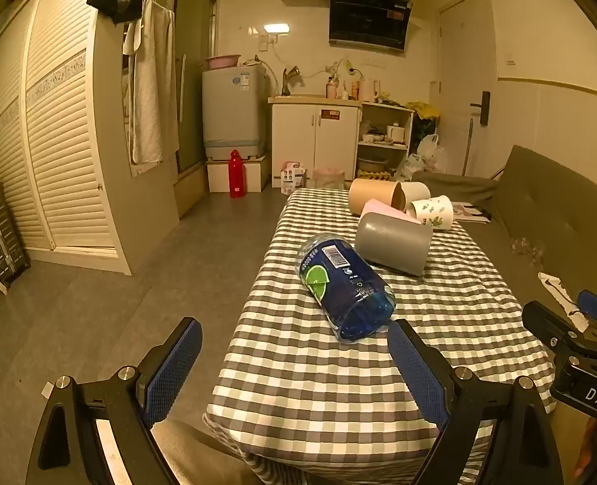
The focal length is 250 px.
Need to know the nearer one: the point at <132, 63> or the point at <395, 438>. -> point at <395, 438>
What's the additional depth of the point at <374, 86> compared with the point at <90, 199> (centimetres)? -> 93.7
hey which is further back, the point at <299, 72> or the point at <294, 456> -> point at <299, 72>
